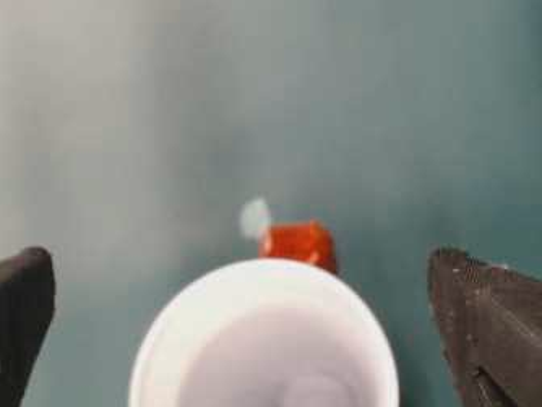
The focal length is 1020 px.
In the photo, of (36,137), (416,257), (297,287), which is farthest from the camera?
(36,137)

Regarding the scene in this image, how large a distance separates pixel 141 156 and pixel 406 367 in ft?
0.455

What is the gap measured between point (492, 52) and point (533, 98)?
26 millimetres

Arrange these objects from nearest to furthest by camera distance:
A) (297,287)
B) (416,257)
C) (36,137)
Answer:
(297,287), (416,257), (36,137)

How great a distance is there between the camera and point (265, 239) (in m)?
0.334

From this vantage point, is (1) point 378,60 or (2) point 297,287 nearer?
(2) point 297,287

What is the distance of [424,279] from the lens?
383mm

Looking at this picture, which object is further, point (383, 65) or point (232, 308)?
point (383, 65)

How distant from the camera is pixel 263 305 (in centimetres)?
32.0

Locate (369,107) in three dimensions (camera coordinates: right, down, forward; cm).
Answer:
(4.0, -3.8, 41.4)

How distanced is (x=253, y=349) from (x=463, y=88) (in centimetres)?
14.4

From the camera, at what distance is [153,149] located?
1.380ft

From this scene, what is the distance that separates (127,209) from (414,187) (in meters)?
0.115

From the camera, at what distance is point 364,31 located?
42.7 centimetres

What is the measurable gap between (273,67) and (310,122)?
1.20 inches

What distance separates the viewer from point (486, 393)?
0.106 metres

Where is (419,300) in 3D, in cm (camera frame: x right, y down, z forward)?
(5.6, 3.7, 38.0)

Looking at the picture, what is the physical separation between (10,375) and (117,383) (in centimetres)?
28.0

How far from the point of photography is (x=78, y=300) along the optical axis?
40.0 cm

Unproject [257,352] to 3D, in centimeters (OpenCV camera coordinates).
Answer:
(-0.5, 5.1, 34.5)

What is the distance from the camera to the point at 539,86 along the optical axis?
40.7 centimetres

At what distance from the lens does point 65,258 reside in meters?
0.408

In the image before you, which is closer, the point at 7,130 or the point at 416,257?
the point at 416,257
